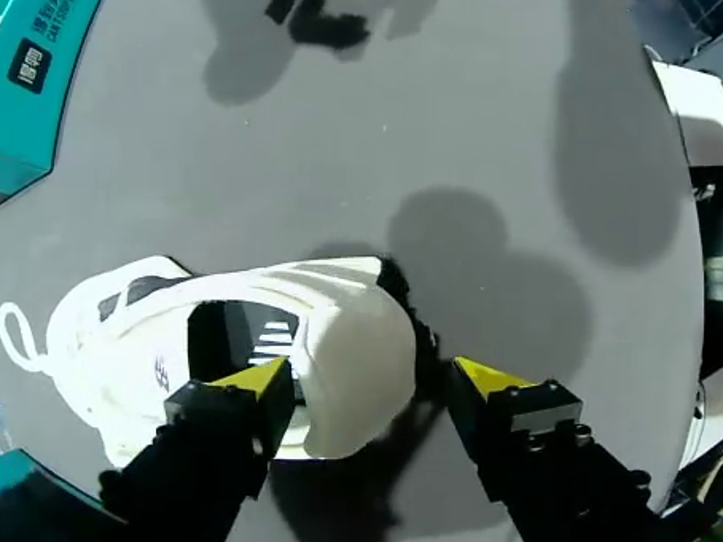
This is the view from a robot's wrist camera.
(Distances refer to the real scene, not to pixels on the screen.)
### how far apart the point at <610, 128> and the point at <382, 18>
Estimated: 19.0 centimetres.

### Which has more distance from the camera: the point at <389, 268> or the point at <266, 337>?
It's the point at <389, 268>.

### depth of the point at <610, 128>
18.1 centimetres or so.

### How far is the point at <382, 18> from me, looking through this camera?
About 19.9 centimetres.

### Quick one: depth of the point at <341, 204>?
Its depth is about 20.5 centimetres.

### What is the distance between the camera and the point at <289, 153>?
The point at <289, 153> sits about 20.9 centimetres away.

### In this picture, how far from the camera is the point at <247, 110>?
Close to 21.2 centimetres.

